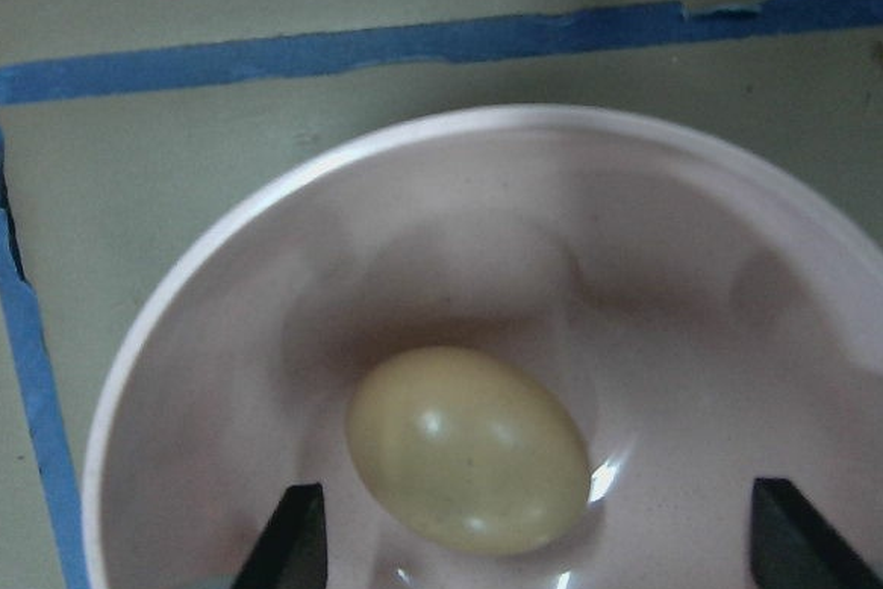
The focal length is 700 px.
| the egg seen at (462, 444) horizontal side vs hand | left |
